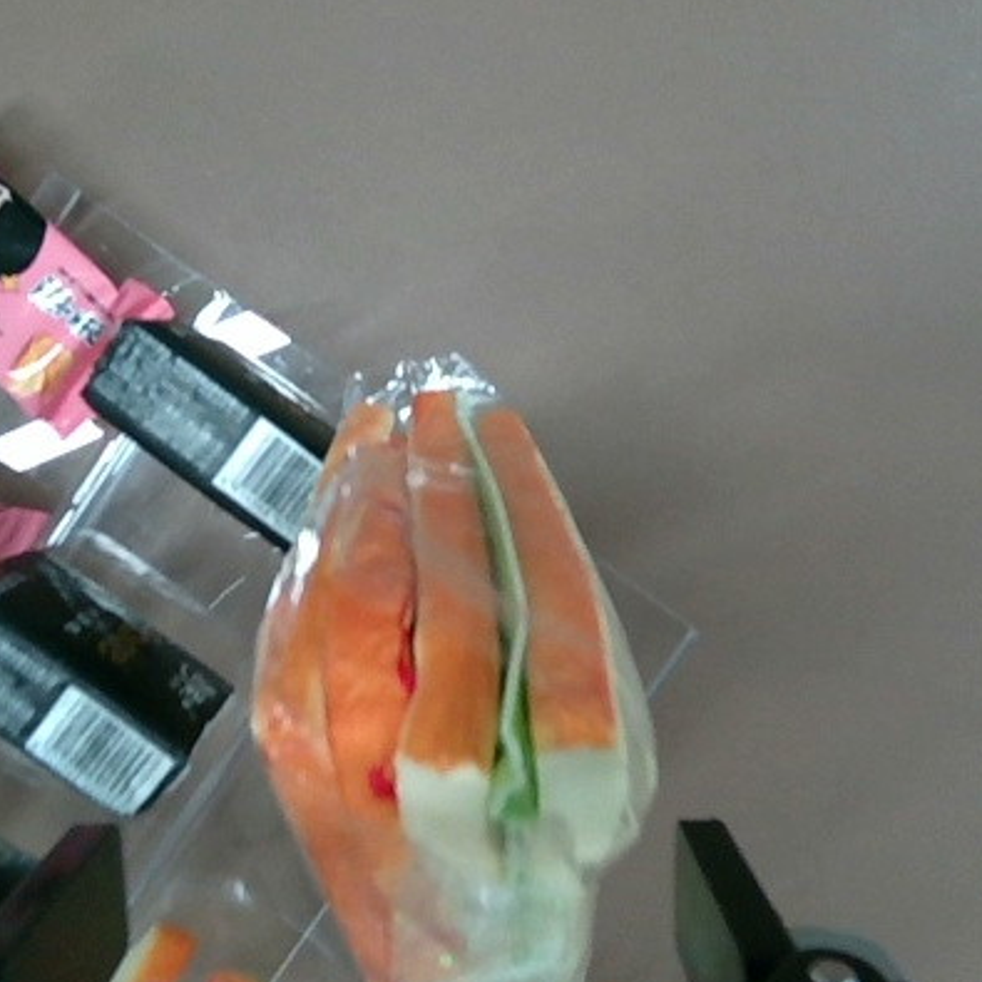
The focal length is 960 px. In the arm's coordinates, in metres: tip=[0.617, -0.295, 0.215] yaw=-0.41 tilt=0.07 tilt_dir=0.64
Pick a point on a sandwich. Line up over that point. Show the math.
Sandwich: at (453, 712)
Where the gripper would land: (408, 832)
Offset right in the image ~ 0.008 m
Offset up in the image ~ 0.024 m
Image right, in the arm's axes = (cos(yaw), sin(yaw)) = (cos(-0.41), sin(-0.41)) = (0.917, -0.399)
Image up, in the arm's axes = (-sin(yaw), cos(yaw)) = (0.399, 0.917)
Move = offset right * image right + offset up * image up = 0.008 * (0.917, -0.399) + 0.024 * (0.399, 0.917) = (0.017, 0.019) m
New position = tip + move = (0.617, -0.295) + (0.017, 0.019) = (0.634, -0.276) m
Length of the move = sqrt(0.017**2 + 0.019**2) = 0.025 m
Lined up before the move (within 0.02 m)? 0.025 >= 0.02, so no
